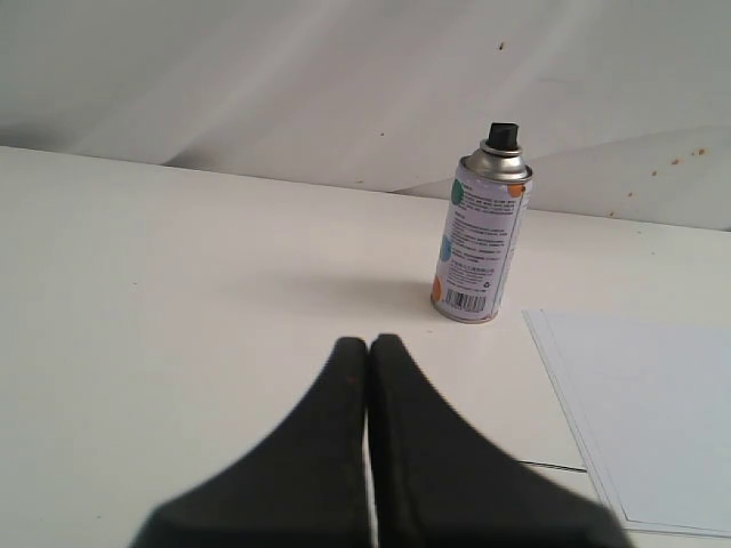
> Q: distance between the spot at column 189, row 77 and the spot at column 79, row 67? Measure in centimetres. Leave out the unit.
13.0
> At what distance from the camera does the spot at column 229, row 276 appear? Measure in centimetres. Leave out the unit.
50.7
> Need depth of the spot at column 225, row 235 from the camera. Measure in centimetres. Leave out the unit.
57.4
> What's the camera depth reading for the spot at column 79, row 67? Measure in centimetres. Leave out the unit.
66.8
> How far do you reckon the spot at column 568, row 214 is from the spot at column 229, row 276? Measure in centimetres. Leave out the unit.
43.2
